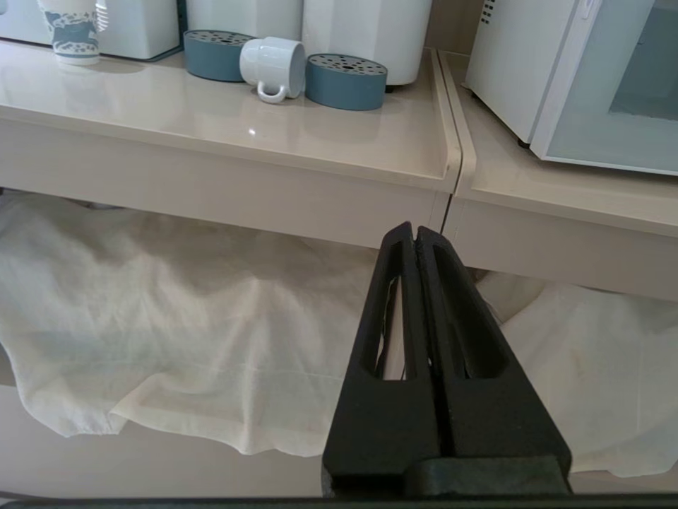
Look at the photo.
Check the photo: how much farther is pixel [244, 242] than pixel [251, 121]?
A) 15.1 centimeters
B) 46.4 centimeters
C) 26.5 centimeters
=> C
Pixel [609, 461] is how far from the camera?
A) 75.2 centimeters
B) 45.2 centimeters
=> A
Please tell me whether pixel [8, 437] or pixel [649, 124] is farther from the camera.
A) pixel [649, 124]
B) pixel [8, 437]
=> B
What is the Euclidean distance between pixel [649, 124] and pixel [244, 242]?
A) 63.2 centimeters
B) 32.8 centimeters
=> A
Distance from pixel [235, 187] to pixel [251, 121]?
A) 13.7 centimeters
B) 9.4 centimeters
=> B
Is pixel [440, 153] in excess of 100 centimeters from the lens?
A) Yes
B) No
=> B
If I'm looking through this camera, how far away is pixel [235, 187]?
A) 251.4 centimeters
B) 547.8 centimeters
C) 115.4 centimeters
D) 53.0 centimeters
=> D
